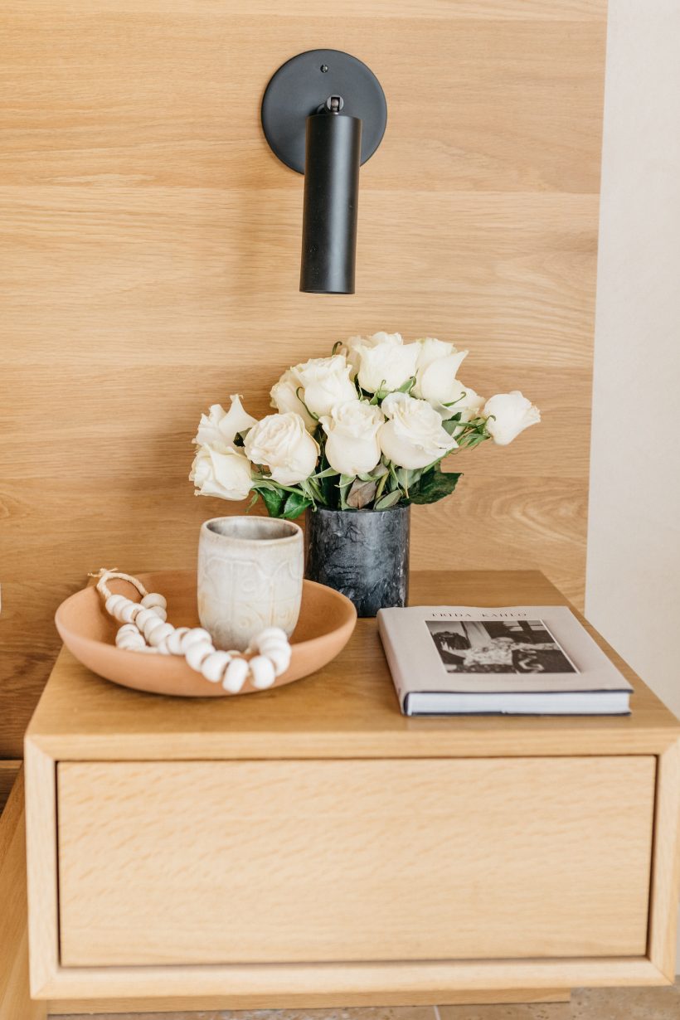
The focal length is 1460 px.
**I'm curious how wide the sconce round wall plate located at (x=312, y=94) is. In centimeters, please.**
It measures about 12.0 centimeters.

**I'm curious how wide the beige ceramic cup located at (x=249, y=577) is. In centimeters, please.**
It measures about 8.4 centimeters.

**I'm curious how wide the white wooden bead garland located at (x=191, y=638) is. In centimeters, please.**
It measures about 2.5 centimeters.

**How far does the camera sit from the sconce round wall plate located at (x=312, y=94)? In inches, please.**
56.0 inches or so.

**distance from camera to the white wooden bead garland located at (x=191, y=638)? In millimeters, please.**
Approximately 1121 millimeters.

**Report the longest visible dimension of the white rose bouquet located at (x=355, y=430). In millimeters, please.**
It comes to about 297 millimeters.

